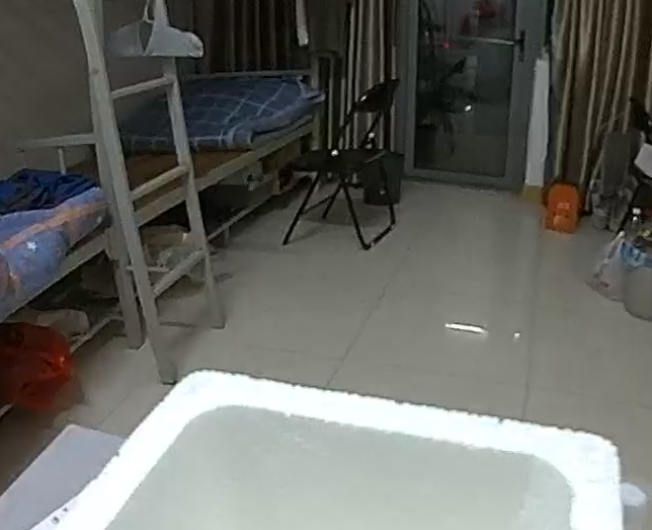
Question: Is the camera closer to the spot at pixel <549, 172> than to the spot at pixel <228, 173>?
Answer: no

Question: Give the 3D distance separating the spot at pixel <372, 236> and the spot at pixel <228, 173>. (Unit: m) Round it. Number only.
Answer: 0.8

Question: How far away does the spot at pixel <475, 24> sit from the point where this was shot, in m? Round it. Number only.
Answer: 3.5

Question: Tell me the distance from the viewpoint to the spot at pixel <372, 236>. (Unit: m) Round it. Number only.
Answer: 3.0

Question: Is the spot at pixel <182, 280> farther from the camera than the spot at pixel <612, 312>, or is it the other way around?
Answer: spot at pixel <182, 280>

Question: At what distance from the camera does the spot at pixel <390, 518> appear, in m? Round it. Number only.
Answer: 0.2

